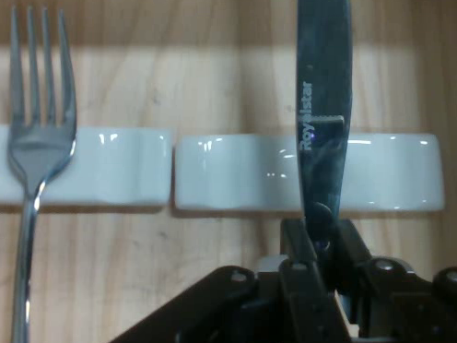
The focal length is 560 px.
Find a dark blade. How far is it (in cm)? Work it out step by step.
Location: (323, 41)
Endpoints: (297, 85), (350, 85)
Size in pixels = 350 − 297 = 53 px
Real size ≈ 1.6 cm
Depth = focal length × real size ÷ size in pixels = 560 × 1.6 ÷ 53 = 16.9 cm
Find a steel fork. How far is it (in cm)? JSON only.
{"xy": [41, 148], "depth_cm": 22.9}
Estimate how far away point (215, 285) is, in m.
0.13
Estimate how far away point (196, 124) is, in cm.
24.5
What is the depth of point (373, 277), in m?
0.13
